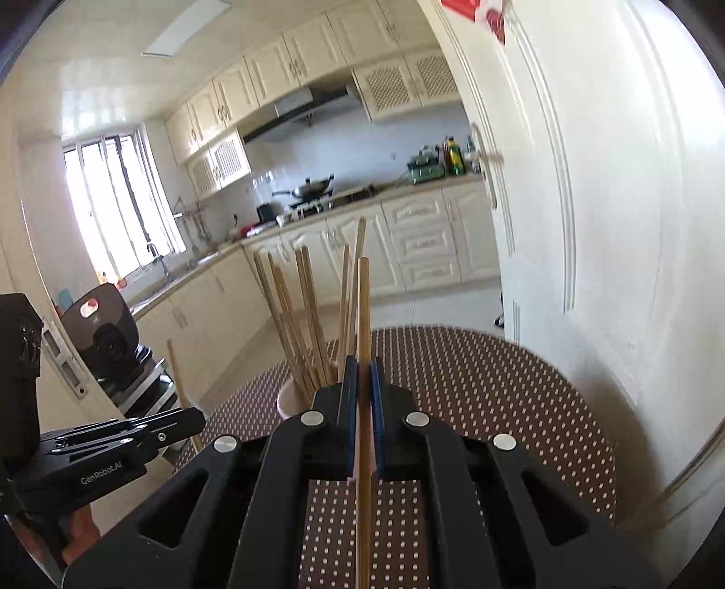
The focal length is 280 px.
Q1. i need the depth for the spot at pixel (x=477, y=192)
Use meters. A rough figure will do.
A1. 1.50 m.

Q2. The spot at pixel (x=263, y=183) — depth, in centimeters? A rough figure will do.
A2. 231 cm.

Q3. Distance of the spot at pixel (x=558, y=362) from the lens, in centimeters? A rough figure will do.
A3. 47 cm.

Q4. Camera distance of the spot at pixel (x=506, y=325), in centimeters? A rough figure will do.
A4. 89 cm.

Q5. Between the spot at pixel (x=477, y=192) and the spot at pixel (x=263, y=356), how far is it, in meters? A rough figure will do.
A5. 1.81 m.

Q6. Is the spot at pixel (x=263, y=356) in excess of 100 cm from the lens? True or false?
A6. True.

